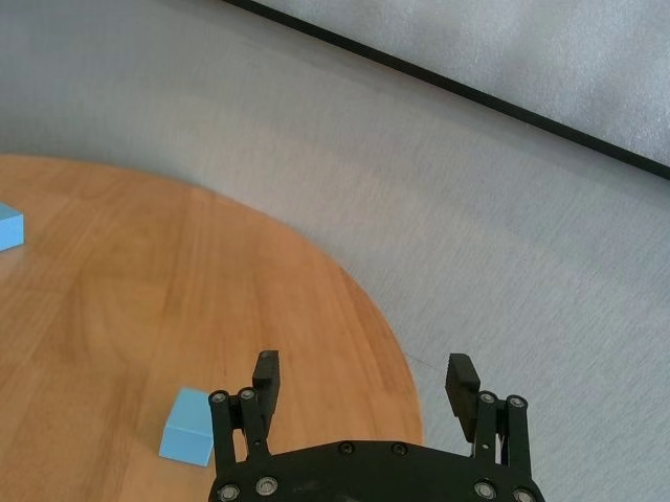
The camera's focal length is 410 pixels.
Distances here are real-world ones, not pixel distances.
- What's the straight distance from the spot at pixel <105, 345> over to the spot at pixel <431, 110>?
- about 40.5cm
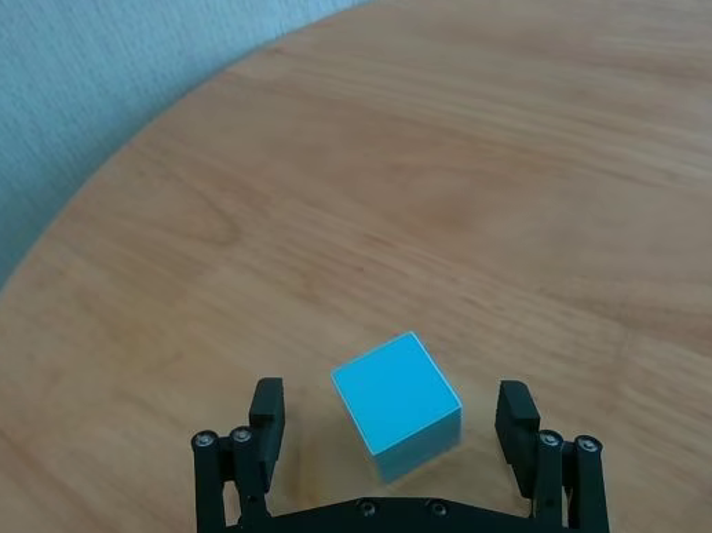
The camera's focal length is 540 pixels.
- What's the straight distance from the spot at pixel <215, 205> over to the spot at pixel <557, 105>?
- about 18.4cm
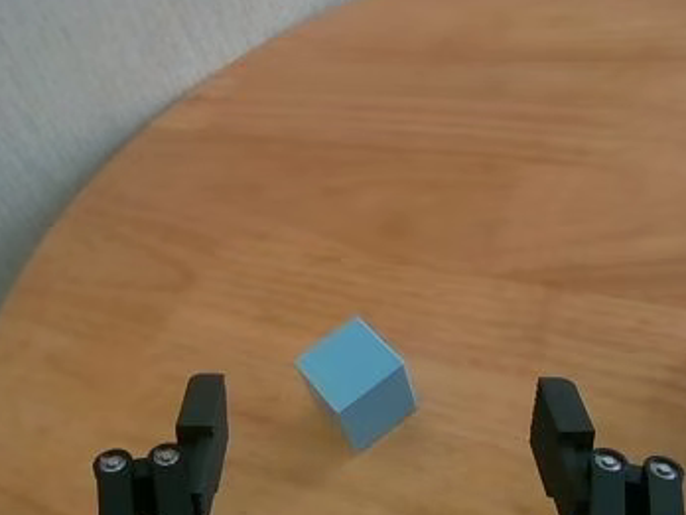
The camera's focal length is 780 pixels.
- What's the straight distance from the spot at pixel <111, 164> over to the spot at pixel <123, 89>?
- about 5.0cm
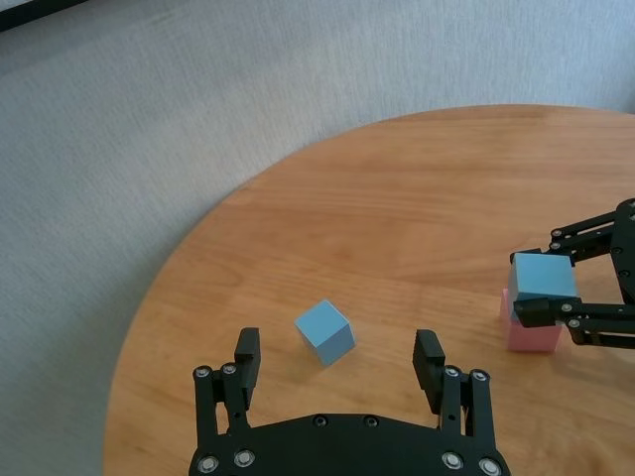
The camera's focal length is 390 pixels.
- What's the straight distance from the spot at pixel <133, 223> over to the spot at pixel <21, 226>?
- about 10.5cm
